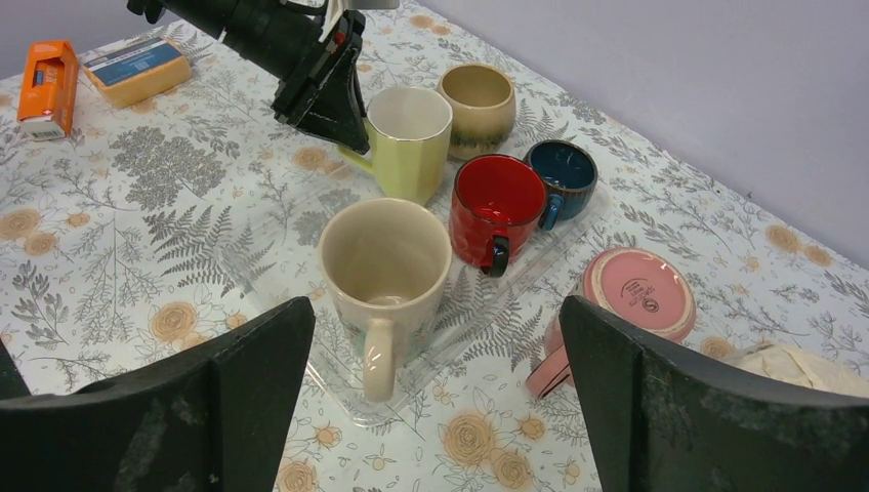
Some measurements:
Prompt: Would a small rightward shift of the gripper, as seen by the wrist camera, take it away from or toward the red mug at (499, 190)?
Response: Toward.

Prompt: Towing the red mug and the handle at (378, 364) away from the lens together, is the red mug the trailing one?
Response: No.

Prompt: When packing items in order from the camera's right side to its left side, would the gripper be packed after the red mug?
Response: Yes.

Prompt: After turning the picture upside down, would the handle end up nearer the top edge than the red mug?
Response: Yes.

Prompt: With equal real widths, which would appear wider in the image: the handle or the red mug?
Response: The handle.

